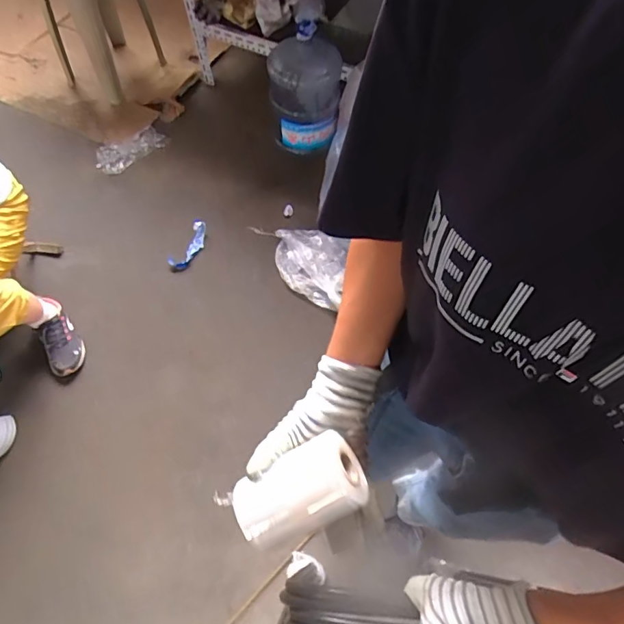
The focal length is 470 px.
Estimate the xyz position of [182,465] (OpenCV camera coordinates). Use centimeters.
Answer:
(-33.8, 40.0, 123.3)

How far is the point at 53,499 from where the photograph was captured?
1184mm

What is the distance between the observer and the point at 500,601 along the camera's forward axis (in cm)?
36.5

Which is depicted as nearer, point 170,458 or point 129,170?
point 170,458

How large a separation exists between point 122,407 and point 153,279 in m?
0.539

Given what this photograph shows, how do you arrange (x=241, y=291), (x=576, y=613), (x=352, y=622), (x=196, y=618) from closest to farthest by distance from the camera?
(x=576, y=613), (x=352, y=622), (x=196, y=618), (x=241, y=291)

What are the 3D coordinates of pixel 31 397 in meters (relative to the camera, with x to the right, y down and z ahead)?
(-0.818, 0.249, 1.381)

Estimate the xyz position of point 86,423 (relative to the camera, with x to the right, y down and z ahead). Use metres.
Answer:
(-0.625, 0.308, 1.311)

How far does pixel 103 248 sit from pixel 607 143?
170.3 centimetres

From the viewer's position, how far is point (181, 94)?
2.084 m

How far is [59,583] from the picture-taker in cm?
110.7

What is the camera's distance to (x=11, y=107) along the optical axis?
2.048 m

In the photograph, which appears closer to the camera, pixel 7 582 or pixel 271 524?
pixel 271 524

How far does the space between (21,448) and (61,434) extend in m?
0.109

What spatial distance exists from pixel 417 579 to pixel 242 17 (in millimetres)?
1970

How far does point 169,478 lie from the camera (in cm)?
120.8

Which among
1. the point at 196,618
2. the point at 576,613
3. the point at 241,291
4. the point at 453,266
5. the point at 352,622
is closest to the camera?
the point at 453,266

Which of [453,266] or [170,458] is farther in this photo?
[170,458]

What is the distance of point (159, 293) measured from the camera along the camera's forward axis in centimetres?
171.7

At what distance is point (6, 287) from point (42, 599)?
739 millimetres

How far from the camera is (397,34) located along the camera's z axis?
9.85 inches

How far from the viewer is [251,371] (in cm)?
148.9

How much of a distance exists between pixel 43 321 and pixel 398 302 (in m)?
1.253
